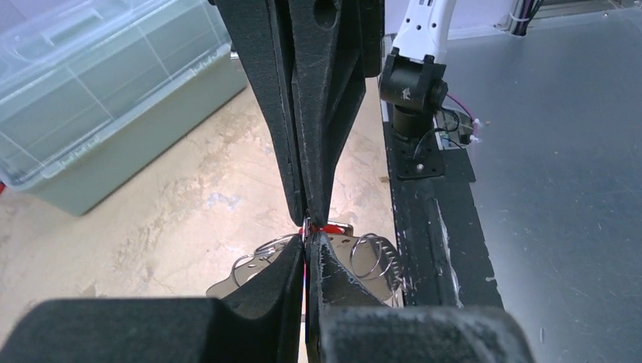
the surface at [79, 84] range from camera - 46.2 cm
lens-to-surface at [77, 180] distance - 50.6 cm
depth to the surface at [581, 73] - 57.6 cm
